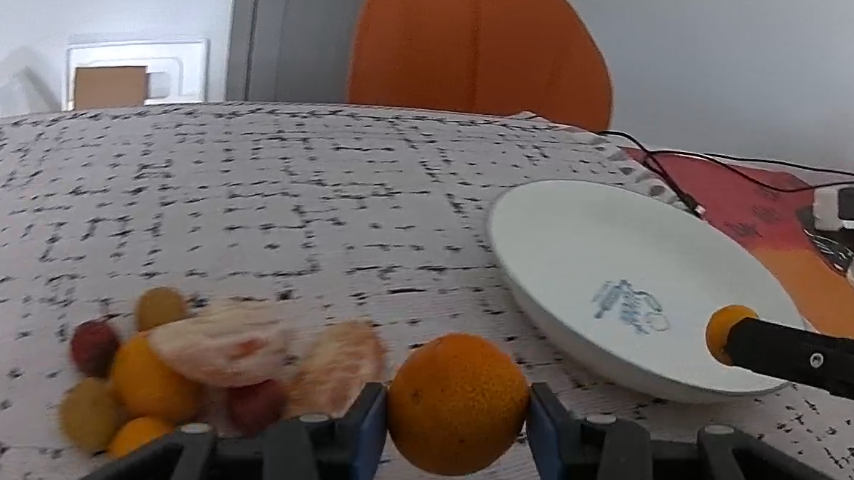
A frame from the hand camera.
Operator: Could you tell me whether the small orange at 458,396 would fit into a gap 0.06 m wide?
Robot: yes
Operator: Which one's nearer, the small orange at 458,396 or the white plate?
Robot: the small orange
